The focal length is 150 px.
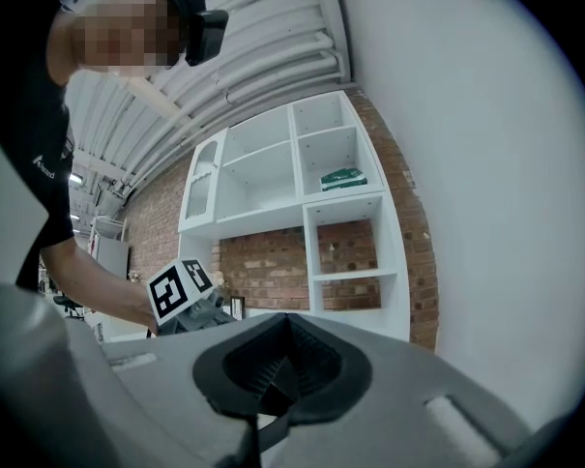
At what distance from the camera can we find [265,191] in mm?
884

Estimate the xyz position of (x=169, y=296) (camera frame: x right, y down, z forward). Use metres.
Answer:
(-0.145, 0.074, 0.134)

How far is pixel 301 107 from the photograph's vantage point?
2.278ft

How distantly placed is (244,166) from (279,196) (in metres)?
0.26

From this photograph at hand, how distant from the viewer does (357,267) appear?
702 mm

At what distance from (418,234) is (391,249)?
41.8 centimetres

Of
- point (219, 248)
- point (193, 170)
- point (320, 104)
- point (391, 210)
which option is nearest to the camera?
point (391, 210)

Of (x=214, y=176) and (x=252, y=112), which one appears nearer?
(x=214, y=176)

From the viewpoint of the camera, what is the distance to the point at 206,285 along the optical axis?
0.18 meters

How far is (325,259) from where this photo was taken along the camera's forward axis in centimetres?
76.1

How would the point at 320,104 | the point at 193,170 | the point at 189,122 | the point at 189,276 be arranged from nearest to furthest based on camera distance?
the point at 189,276 < the point at 320,104 < the point at 193,170 < the point at 189,122

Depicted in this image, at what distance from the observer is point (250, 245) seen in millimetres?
920

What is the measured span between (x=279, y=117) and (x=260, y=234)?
740 millimetres

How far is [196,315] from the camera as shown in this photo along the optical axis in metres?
0.15

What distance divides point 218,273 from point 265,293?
0.32 meters

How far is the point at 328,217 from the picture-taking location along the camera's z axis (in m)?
0.61

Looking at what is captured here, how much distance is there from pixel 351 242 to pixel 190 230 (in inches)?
34.14

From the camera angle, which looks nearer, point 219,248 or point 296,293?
point 296,293

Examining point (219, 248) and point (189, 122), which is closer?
point (219, 248)

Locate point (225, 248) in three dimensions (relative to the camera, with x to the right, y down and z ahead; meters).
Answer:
(-0.473, 0.099, 0.979)

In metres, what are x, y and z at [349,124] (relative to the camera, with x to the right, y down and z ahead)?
(0.288, -0.550, 0.612)

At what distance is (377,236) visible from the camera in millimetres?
559

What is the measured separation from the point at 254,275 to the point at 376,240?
2.292 ft
